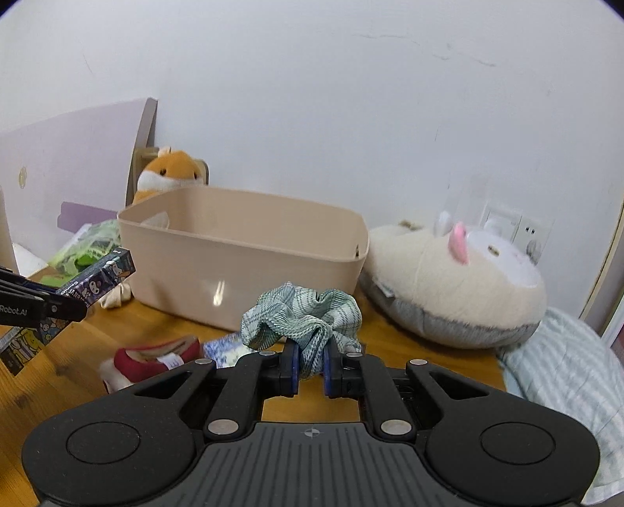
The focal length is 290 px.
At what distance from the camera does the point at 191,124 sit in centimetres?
60.1

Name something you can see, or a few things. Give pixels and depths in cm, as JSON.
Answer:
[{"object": "green scrunchie", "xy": [302, 317], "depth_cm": 13.7}]

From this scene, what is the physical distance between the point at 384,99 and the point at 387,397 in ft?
1.82

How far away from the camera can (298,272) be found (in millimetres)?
265

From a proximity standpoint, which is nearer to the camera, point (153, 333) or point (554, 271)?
point (153, 333)

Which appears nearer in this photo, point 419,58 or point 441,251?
point 441,251

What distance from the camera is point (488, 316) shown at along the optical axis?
274mm

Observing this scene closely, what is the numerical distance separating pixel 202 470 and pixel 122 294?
36.0 cm

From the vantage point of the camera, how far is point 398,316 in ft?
1.14

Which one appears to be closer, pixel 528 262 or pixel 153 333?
pixel 153 333

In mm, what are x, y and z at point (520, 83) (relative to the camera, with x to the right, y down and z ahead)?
(415, -351, 401)

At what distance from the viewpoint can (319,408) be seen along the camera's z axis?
0.798ft

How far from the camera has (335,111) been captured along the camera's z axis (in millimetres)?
526

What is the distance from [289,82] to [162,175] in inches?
12.25

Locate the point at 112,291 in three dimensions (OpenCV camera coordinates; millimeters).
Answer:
(-254, 44, 310)

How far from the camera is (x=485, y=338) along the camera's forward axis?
11.20 inches

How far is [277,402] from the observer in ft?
0.80

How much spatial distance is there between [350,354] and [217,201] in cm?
41.0
